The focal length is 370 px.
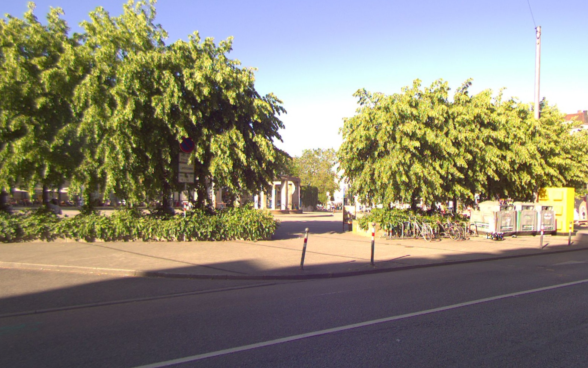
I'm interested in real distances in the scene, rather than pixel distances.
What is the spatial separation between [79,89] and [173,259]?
617 cm

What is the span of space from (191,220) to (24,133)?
5.47 metres

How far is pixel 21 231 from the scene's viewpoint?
12.8m

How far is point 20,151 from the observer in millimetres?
11988

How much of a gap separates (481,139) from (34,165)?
18.4 m

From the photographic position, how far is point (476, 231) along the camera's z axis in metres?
17.2

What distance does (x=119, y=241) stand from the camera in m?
12.9

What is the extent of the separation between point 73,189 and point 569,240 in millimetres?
18772

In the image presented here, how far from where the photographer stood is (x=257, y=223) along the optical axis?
46.6 feet

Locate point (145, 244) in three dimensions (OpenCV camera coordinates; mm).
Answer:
(-4737, 1877, 12265)

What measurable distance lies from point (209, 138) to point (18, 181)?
6.17 meters

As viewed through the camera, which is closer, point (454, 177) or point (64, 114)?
point (64, 114)

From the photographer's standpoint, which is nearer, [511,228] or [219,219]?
[219,219]

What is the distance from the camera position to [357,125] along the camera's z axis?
16.7m

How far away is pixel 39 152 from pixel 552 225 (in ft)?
75.0

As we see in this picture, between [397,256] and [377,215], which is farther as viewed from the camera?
[377,215]

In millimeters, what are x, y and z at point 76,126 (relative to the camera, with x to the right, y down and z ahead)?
(-6395, -1621, 11527)

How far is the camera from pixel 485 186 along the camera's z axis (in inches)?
757

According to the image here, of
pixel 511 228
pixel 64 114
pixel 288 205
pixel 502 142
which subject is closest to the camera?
pixel 64 114

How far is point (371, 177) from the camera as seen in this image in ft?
55.0

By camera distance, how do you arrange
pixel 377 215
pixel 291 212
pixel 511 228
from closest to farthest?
pixel 377 215 → pixel 511 228 → pixel 291 212

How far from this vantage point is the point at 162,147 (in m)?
12.9

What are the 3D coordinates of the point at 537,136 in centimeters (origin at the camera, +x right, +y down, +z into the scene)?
(1263, -237, 1841)
